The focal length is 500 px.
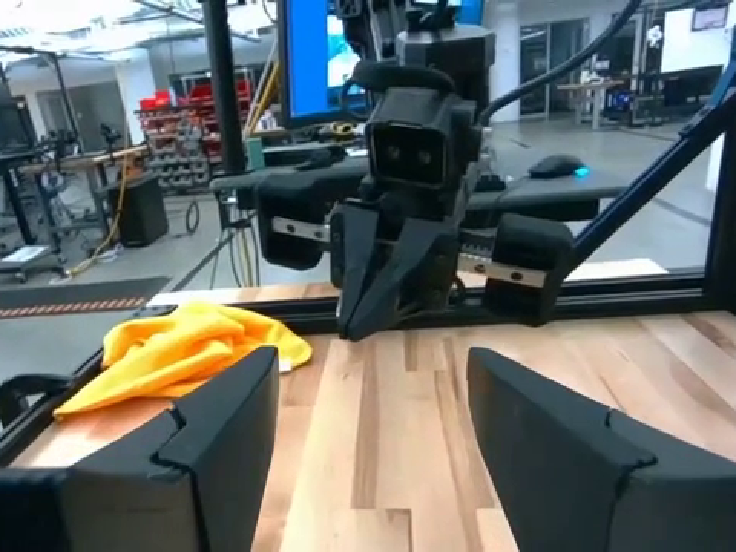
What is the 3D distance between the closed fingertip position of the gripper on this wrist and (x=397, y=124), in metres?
0.191

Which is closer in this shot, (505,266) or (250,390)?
(250,390)

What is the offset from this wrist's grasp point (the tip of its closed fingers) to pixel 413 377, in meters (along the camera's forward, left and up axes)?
(0.396, -0.043, -0.083)

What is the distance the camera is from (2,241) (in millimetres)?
4431

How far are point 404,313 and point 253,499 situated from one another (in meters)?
0.199

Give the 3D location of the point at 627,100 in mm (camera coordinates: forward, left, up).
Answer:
(5116, -2557, 1739)

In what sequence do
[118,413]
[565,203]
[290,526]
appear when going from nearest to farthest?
[290,526] → [118,413] → [565,203]

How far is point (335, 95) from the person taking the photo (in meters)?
0.906

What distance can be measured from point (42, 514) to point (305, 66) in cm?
90.7

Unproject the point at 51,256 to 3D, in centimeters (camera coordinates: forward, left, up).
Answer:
(406.4, 274.3, 16.7)

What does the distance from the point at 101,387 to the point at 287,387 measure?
7.64 inches

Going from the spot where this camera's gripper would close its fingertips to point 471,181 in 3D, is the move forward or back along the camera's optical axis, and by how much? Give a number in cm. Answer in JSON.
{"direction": "forward", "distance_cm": 24.8}

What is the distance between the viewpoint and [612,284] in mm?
630

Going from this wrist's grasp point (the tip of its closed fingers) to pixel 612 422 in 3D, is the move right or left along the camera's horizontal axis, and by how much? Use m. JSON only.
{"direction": "right", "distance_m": 0.033}

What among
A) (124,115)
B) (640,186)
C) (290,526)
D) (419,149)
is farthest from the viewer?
(124,115)

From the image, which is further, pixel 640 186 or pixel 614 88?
pixel 614 88

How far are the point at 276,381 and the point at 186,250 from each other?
429.8 cm

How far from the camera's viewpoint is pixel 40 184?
4304 mm

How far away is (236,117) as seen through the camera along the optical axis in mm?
950

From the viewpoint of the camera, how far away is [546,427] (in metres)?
0.075

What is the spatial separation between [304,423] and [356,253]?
0.773 feet

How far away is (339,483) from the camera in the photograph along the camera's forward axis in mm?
376

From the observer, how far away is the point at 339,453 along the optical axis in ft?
1.339

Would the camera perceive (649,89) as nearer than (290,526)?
No

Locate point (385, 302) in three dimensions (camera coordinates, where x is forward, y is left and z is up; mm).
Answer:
(255, -8, -14)

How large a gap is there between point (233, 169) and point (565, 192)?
2.074 feet

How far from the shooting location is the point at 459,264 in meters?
0.293
